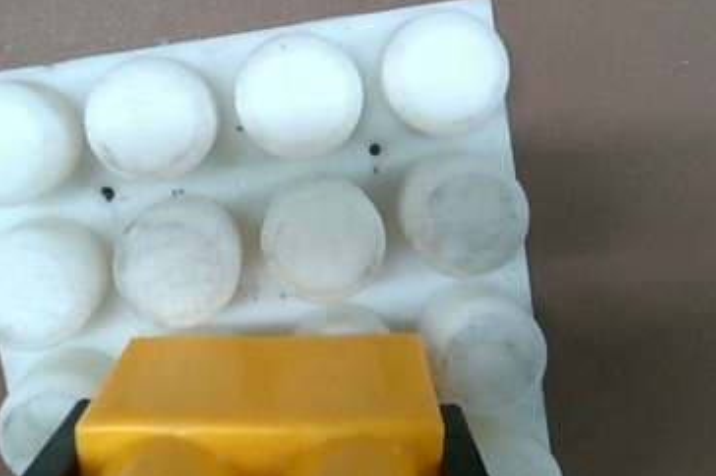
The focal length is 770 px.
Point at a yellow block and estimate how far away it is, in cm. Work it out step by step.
Pixel: (246, 459)
Opposite edges: (81, 473), (437, 473)
Apparent size = 437 - 81 = 356 px
Actual size ≈ 6.0 cm
Depth = focal length * actual size / apparent size = 770 * 6.0 / 356 = 13.0 cm
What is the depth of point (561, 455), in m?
0.196
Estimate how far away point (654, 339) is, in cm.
19.4
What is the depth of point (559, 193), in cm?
18.9
